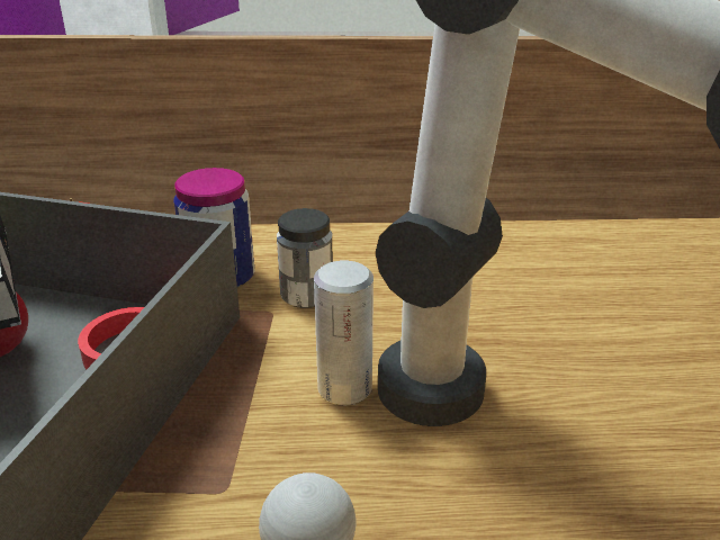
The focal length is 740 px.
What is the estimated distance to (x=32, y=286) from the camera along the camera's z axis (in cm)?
87.7

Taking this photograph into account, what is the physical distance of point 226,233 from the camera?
0.761 meters

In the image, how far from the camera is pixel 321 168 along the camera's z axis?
118.6 centimetres

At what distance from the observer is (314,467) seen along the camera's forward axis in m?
0.635

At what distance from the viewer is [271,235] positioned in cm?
99.3

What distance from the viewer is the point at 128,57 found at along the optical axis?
3.563ft

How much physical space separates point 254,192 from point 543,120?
1.567 ft

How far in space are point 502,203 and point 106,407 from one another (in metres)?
0.813

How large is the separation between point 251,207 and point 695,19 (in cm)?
87.3

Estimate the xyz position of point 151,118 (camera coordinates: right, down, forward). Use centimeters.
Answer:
(-31.8, -23.1, 113.4)

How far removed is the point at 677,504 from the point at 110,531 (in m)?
0.455

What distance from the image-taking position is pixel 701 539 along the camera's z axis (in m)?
0.568

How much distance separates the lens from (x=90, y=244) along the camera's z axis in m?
0.822

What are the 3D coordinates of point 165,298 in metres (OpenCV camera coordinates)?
(-0.170, 0.025, 0.652)

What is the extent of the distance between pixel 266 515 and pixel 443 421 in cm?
20.8

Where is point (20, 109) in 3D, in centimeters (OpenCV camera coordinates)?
(-50.8, -24.0, 112.0)

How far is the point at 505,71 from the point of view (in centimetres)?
52.7
